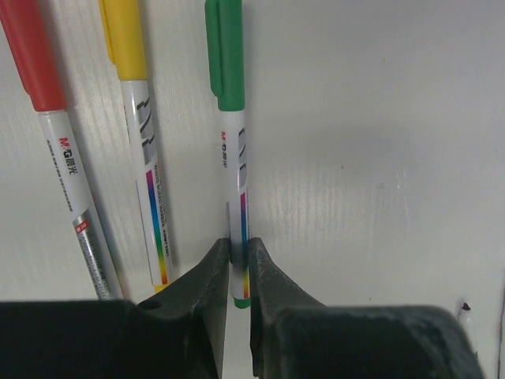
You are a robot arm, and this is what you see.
(1) Suppose a bug flipped the camera feed horizontally. Would the green cap at (223, 13) then show up to the right or left of the yellow cap at (120, 13)?
Solution: Left
(2) Along the camera's left-right direction, which way would the green cap at (223, 13) have to move to get closer to the yellow cap at (120, 13): left or right?
Solution: Left
